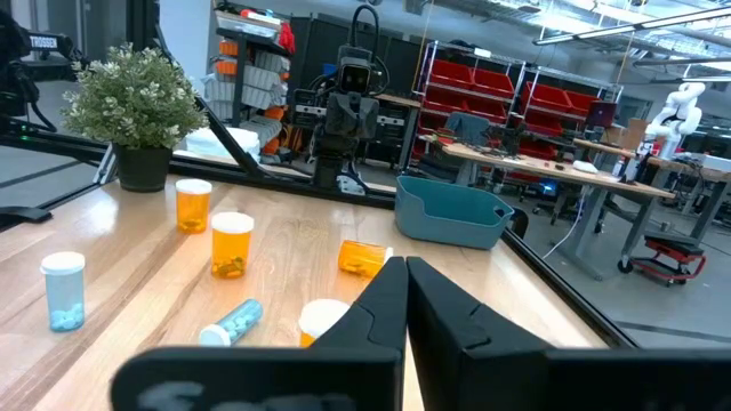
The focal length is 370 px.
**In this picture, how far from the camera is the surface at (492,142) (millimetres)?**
Roughly 3051 mm.

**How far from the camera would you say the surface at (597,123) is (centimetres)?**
The depth is 380.8 cm.

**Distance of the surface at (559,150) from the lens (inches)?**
About 145.2 in.

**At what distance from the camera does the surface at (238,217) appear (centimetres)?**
I'd say 42.2 cm.

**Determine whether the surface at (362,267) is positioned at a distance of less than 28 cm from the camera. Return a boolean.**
False

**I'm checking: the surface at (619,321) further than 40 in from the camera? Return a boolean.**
True

